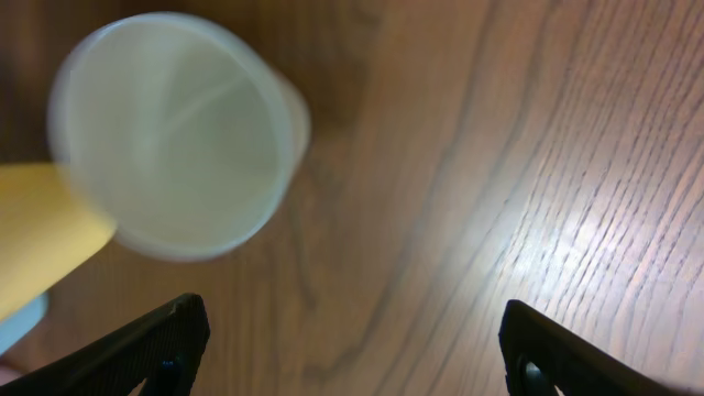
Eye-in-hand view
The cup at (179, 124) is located 0.155 m from the end effector's fingertips.
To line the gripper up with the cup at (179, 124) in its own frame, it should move 0.093 m left and 0.026 m up.
